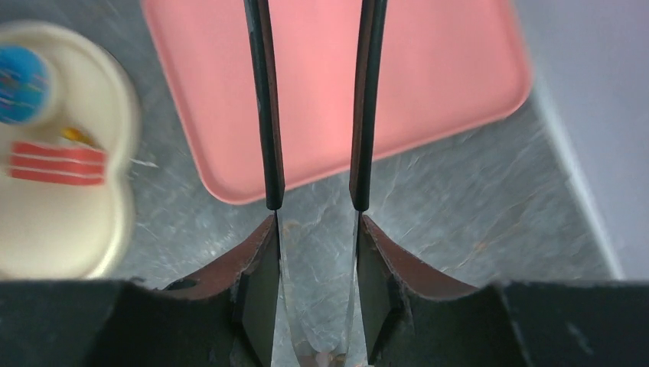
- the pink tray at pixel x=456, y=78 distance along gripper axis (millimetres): 182
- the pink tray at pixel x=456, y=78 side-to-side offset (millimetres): right 123
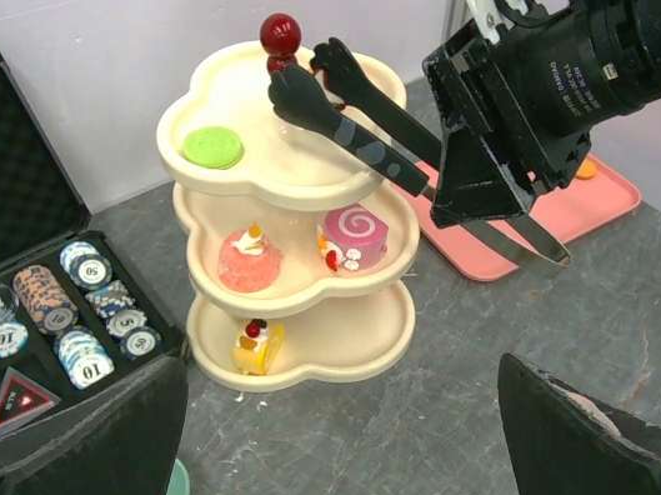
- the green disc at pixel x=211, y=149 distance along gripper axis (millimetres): 265
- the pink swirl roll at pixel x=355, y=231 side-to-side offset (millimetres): right 11
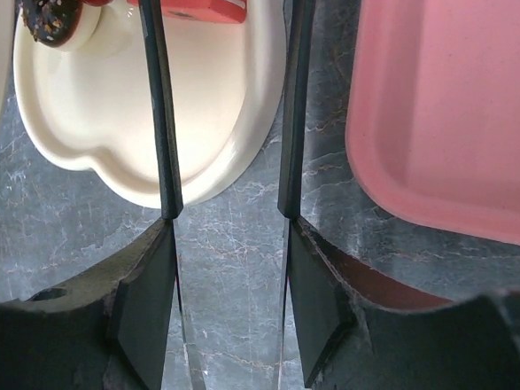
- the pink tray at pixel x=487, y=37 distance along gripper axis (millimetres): 45
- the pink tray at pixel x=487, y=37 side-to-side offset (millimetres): right 92
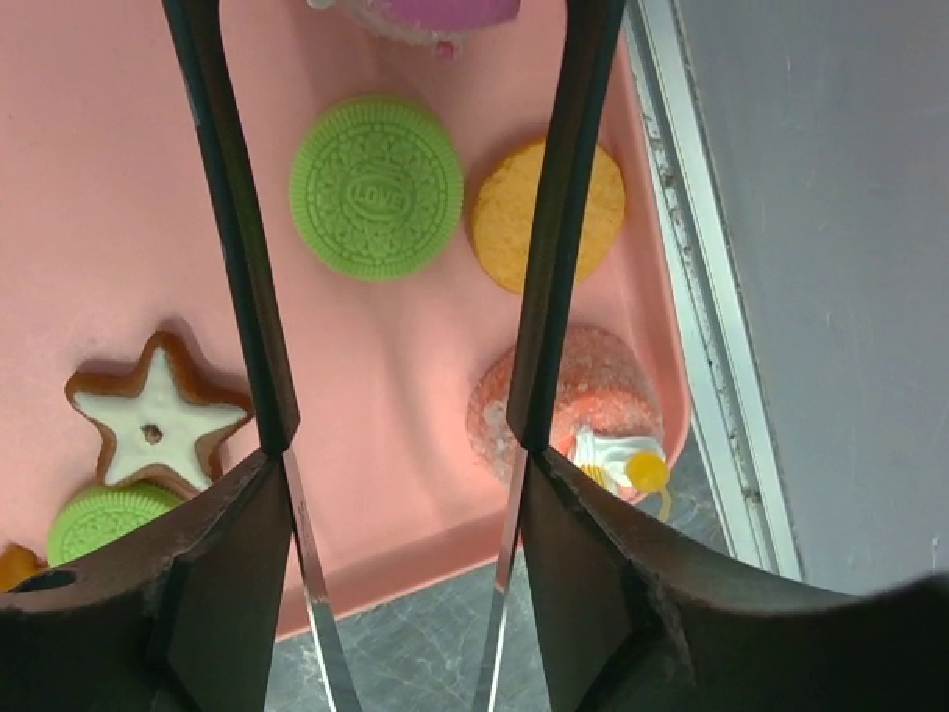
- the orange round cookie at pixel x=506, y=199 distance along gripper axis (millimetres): 64
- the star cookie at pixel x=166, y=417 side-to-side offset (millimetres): left 65
